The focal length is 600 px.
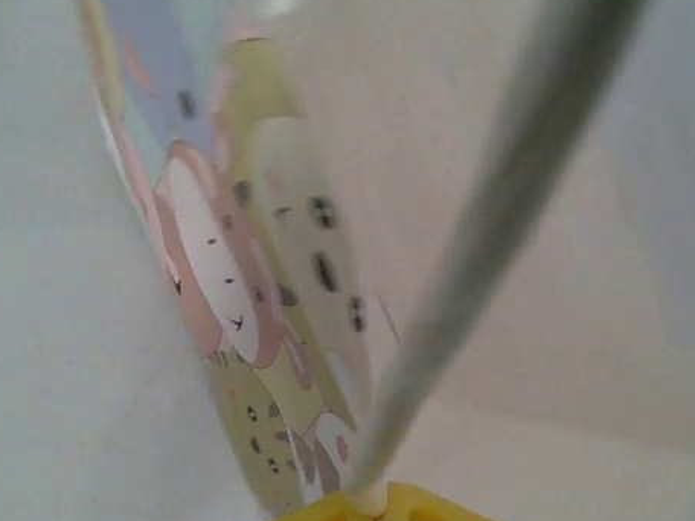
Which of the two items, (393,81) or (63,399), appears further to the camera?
(393,81)

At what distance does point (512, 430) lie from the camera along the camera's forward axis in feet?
1.100

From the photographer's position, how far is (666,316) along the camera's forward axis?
33.5 centimetres

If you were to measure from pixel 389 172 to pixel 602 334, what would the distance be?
0.153 m

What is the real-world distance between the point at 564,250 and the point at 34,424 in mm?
302

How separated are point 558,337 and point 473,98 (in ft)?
0.469

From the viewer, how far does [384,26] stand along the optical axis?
363 mm

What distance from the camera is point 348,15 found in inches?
14.56

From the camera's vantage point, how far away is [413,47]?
1.164ft

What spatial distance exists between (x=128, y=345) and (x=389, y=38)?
231 mm

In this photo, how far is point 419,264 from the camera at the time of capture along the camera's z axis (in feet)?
1.146

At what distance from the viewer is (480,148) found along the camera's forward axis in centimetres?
33.4

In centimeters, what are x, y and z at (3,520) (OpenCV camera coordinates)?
(-17.9, 13.5, 30.8)

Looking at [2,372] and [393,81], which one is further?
[393,81]

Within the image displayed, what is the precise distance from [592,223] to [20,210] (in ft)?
1.030

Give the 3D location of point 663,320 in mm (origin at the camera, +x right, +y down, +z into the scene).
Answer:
(181, 34, 334)

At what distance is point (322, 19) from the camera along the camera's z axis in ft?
1.226

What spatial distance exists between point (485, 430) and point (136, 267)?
21.8 centimetres

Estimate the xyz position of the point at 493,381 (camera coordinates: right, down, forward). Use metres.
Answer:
(0.084, 0.070, 0.339)

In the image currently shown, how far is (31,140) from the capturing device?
0.338 metres

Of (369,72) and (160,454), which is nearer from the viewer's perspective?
(160,454)
